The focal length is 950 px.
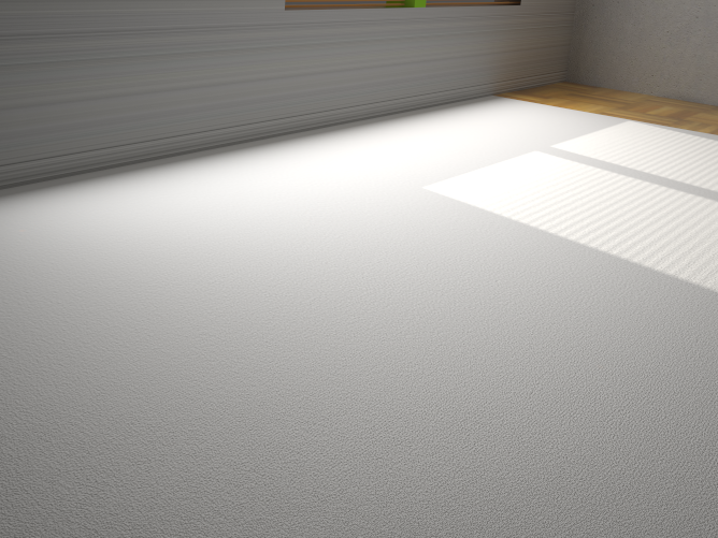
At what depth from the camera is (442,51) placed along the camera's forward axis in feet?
20.4

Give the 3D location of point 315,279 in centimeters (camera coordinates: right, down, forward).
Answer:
(-14, 3, 305)

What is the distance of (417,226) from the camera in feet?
12.1

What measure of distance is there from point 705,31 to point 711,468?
6.03 meters

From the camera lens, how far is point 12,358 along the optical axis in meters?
2.39

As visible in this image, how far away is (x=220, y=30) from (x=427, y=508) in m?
3.15

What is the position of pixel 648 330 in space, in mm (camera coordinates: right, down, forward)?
(870, 184, 2839)

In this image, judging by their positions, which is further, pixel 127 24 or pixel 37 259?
pixel 127 24

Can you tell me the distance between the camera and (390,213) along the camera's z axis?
3.82 metres

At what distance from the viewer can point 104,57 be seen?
397cm

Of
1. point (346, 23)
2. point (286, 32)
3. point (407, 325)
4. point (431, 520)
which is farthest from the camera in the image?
point (346, 23)

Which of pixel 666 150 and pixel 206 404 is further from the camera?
pixel 666 150

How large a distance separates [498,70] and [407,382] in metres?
4.98

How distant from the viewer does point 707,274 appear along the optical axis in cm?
338

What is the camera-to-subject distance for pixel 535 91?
7.36m

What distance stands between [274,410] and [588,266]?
156cm

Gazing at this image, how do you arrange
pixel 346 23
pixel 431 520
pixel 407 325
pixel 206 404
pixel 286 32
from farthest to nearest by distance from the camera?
pixel 346 23, pixel 286 32, pixel 407 325, pixel 206 404, pixel 431 520

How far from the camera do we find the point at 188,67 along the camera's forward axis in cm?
438

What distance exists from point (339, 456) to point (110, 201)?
1992 mm

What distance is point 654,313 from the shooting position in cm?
298

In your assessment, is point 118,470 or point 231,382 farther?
point 231,382

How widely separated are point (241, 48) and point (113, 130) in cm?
86

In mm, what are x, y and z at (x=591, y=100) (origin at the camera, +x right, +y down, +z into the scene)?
(1789, -1294, 7155)
